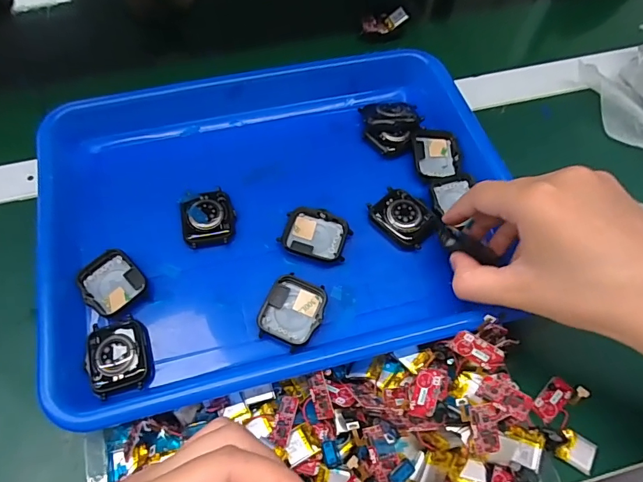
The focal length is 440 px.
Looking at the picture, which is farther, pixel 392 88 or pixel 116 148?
pixel 392 88

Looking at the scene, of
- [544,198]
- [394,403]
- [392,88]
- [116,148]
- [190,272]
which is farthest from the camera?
[392,88]

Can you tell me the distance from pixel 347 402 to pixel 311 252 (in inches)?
4.10

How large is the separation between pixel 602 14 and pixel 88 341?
1.198m

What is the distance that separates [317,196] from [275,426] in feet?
0.547

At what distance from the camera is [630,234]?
0.222 metres

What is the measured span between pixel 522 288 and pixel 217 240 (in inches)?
7.55

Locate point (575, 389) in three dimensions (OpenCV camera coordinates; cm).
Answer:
(16.4, 9.7, 29.1)

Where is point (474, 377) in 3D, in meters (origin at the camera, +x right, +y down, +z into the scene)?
(0.093, 0.084, 0.271)

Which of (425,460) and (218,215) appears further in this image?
(218,215)

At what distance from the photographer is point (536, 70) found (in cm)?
45.6

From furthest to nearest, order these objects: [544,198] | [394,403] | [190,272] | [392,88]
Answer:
[392,88], [190,272], [394,403], [544,198]

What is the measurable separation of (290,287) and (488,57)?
1889 mm

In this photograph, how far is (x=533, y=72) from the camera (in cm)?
45.8

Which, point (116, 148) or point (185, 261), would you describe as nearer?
point (185, 261)

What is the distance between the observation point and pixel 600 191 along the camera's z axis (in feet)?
0.757

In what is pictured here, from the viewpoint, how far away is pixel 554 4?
868 millimetres

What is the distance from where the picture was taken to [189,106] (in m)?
0.355

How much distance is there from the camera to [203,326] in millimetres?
277

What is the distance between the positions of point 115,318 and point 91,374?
0.036 m

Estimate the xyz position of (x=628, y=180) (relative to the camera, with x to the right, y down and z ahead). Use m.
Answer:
(0.276, -0.054, 0.417)

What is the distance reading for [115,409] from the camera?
0.229m

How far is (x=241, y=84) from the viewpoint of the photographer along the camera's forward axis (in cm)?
36.0
